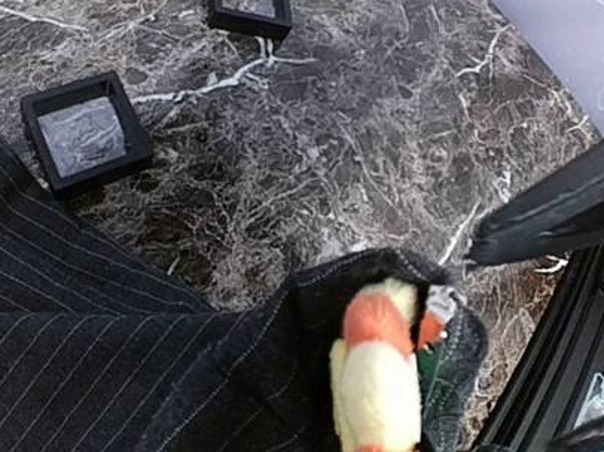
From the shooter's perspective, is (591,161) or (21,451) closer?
(591,161)

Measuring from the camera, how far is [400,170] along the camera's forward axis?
0.421 m

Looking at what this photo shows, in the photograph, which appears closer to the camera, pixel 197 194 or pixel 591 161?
pixel 591 161

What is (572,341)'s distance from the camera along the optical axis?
43.5 centimetres

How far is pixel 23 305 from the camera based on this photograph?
0.785ft

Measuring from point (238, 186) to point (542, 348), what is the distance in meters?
0.299

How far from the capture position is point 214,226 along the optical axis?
0.332 m

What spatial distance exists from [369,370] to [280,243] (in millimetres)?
272

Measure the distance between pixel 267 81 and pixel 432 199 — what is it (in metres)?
0.170

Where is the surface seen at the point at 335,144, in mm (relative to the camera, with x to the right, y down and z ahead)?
(26, -64, 401)

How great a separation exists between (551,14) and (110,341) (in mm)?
705

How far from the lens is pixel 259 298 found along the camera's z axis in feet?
1.070

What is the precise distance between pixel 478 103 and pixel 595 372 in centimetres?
30.7

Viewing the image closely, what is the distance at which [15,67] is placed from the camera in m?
0.305

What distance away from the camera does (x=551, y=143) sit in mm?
547

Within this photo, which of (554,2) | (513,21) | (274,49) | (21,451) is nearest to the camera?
(21,451)

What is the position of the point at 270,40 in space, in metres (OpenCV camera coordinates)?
(-0.029, -0.156, 0.413)

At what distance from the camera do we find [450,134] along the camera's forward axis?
0.467 metres

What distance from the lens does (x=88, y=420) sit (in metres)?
0.215

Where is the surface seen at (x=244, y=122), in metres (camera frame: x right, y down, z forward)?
(-0.043, -0.076, 0.372)

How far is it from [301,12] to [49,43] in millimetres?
229

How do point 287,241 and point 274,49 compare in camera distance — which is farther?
point 274,49

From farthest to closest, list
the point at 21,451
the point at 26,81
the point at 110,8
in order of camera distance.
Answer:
the point at 110,8 → the point at 26,81 → the point at 21,451
